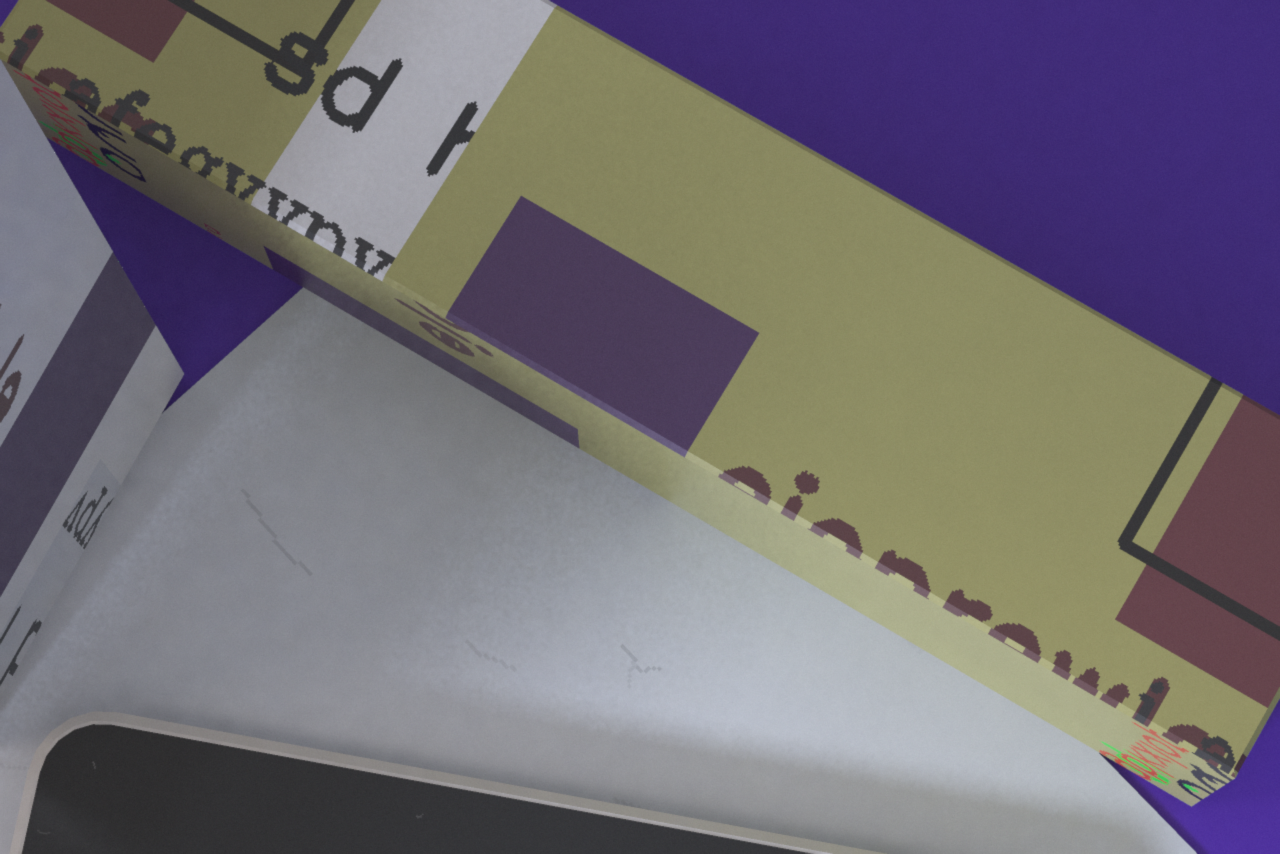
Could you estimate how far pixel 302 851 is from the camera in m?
0.453

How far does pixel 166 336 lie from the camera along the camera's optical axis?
47.8 centimetres

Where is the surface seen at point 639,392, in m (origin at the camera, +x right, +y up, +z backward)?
(0.000, 0.005, -0.439)

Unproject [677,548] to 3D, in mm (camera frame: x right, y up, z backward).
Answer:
(5, -17, -471)

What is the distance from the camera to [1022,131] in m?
0.485

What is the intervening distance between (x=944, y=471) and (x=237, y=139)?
0.105m

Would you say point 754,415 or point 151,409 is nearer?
point 754,415

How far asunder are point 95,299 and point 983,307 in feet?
0.385

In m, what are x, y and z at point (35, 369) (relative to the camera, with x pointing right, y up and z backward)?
(-0.074, 0.007, -0.405)

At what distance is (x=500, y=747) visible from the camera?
0.465 meters

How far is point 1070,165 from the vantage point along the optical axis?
484 mm

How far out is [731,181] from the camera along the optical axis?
44.5 centimetres

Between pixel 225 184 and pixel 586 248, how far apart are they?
5.0 cm

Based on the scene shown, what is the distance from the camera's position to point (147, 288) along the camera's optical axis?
48.0 centimetres

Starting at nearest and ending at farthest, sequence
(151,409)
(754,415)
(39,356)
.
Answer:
(39,356), (754,415), (151,409)

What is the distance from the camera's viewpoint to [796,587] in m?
0.470

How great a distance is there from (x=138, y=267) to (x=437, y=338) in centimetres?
5.2

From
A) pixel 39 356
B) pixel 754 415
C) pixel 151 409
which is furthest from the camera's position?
pixel 151 409

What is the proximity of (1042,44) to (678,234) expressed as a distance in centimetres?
7.7

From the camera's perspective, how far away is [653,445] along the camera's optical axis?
1.450 feet

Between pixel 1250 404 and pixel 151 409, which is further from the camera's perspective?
pixel 151 409
